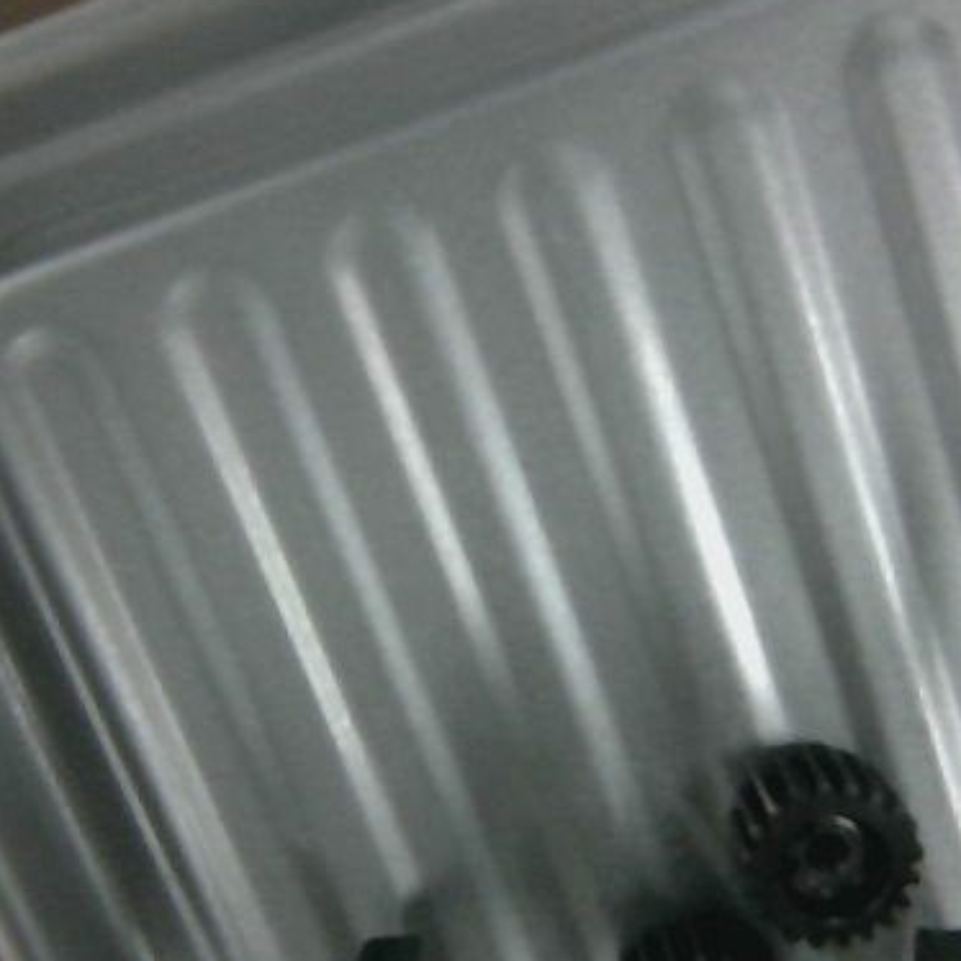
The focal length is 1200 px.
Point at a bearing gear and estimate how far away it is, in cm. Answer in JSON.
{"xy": [826, 841], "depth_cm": 14.0}
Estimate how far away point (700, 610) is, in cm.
14.2
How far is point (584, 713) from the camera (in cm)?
14.5
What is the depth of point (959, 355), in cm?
13.5
